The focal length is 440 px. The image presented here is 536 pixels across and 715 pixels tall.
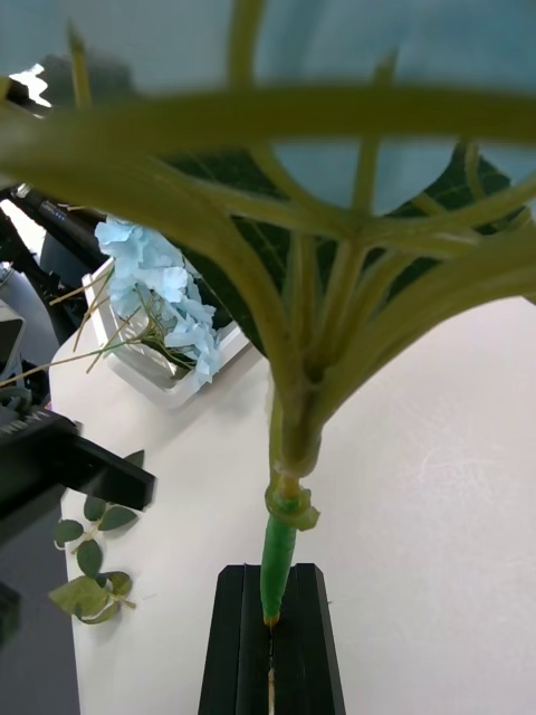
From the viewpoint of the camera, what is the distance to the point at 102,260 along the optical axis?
1031mm

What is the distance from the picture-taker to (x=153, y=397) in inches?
21.03

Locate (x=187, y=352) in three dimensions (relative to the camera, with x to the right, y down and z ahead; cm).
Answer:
(-8.7, -0.8, 50.9)

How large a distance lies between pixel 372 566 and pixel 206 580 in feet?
0.56

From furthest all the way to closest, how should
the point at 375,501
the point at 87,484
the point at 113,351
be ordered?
the point at 113,351 → the point at 375,501 → the point at 87,484

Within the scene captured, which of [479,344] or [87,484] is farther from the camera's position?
[479,344]

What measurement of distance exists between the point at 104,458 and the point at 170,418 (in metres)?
0.32

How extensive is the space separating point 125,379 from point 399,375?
30.9cm

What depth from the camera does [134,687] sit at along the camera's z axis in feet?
1.33

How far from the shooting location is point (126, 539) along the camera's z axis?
1.682 feet

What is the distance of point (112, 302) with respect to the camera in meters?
0.54

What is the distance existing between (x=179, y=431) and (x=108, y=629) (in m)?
0.23

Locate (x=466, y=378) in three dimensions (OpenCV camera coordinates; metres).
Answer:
(0.181, 0.017, 0.387)

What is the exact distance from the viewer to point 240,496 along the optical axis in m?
0.45

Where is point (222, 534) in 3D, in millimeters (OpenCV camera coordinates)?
(-40, 177, 442)

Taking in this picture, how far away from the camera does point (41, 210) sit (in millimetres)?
964

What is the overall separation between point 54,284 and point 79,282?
6.4 cm

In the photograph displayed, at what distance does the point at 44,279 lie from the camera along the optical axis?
1.02 m

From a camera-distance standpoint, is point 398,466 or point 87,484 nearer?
point 87,484

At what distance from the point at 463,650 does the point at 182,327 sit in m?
0.37

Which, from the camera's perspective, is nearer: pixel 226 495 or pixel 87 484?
pixel 87 484

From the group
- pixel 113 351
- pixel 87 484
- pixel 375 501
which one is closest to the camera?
pixel 87 484

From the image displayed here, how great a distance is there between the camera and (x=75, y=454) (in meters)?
0.27
